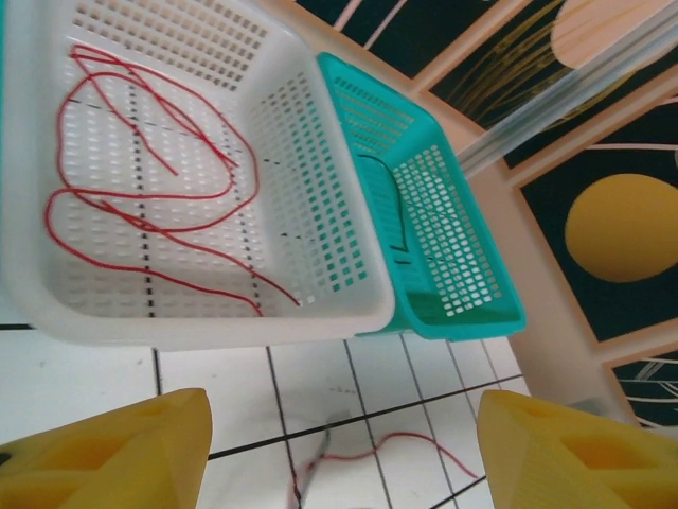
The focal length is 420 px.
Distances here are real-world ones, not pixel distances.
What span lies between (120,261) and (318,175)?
7.72 inches

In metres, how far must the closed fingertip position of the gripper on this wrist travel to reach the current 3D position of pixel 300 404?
0.293

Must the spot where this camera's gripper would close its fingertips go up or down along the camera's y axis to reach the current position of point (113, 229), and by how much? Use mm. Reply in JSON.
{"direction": "up", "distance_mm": 55}

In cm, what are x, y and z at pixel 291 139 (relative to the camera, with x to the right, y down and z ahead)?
(-4.8, -12.4, 44.2)

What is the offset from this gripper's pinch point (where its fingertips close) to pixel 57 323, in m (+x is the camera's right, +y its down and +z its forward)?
(-0.120, -0.006, 0.083)

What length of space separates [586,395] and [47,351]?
752 millimetres

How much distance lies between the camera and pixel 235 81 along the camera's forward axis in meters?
0.470

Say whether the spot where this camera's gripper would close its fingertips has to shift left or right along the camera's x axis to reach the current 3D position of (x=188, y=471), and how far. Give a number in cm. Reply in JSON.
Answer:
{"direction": "left", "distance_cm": 3.1}

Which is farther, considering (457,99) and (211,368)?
(457,99)

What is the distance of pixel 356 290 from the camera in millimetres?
362

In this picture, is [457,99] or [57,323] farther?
[457,99]

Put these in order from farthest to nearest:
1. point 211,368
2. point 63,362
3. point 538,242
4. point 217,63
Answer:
point 538,242
point 217,63
point 211,368
point 63,362

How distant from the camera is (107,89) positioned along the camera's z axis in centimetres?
37.8

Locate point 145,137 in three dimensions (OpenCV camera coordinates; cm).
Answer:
(-17.5, -10.9, 38.1)

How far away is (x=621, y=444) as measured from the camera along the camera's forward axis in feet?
0.228

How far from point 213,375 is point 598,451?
11.70 inches

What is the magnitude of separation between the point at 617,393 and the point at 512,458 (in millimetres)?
736

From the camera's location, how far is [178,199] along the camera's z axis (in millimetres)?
374

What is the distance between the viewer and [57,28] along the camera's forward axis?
0.353 m

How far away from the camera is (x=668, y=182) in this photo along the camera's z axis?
2.095 ft

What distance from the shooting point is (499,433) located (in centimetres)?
8.3

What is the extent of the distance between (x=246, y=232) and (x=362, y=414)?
21.2 centimetres

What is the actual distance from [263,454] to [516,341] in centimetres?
59.4

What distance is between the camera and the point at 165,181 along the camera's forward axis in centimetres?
37.5

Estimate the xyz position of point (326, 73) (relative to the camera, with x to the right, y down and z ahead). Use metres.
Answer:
(-0.011, -0.202, 0.462)

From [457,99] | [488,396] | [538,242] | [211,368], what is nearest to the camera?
[488,396]

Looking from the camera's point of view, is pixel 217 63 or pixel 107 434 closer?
pixel 107 434
